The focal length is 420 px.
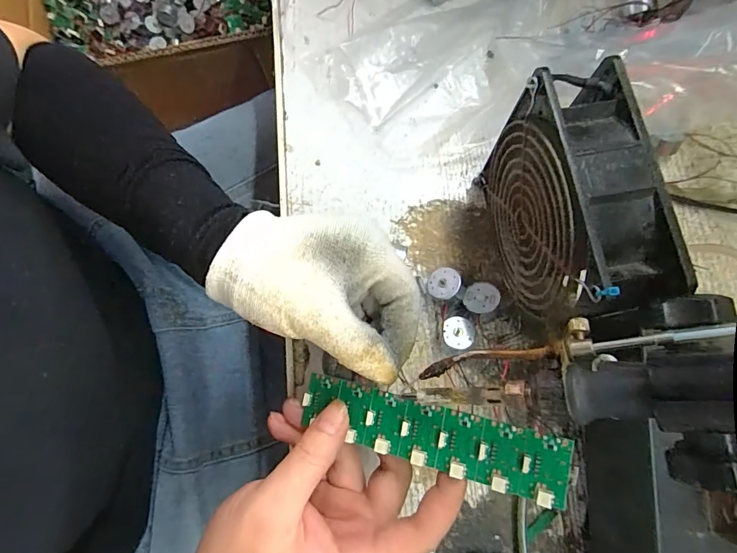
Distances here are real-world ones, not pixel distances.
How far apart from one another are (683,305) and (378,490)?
0.559ft

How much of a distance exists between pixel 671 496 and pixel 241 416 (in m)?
0.33

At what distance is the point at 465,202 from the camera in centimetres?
31.2

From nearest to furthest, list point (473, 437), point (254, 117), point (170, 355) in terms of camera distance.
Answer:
point (473, 437), point (170, 355), point (254, 117)

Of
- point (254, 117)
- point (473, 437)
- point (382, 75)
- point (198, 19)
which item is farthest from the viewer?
point (198, 19)

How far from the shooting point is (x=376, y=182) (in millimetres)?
314

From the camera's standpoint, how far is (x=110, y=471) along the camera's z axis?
322mm

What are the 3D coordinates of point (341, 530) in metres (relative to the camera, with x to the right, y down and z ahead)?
(-0.014, 0.129, 0.210)

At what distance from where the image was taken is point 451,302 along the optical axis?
28.5 cm

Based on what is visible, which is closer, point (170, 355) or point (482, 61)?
point (482, 61)

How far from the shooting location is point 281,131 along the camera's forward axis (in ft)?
1.07

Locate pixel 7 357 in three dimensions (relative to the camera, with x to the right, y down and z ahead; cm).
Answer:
(-21.8, 4.9, 25.2)

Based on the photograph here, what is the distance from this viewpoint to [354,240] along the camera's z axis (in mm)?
217

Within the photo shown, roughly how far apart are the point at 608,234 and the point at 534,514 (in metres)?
0.19

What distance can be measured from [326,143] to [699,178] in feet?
0.92

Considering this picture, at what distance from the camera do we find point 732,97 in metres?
0.25

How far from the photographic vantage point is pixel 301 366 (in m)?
0.29

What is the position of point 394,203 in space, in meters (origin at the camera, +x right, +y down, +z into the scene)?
(0.019, -0.055, 0.313)

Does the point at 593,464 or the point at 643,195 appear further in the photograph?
the point at 593,464

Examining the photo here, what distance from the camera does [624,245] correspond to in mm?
194

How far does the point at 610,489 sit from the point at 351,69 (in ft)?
1.10

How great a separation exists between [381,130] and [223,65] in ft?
1.06

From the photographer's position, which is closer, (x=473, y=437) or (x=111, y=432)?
(x=473, y=437)
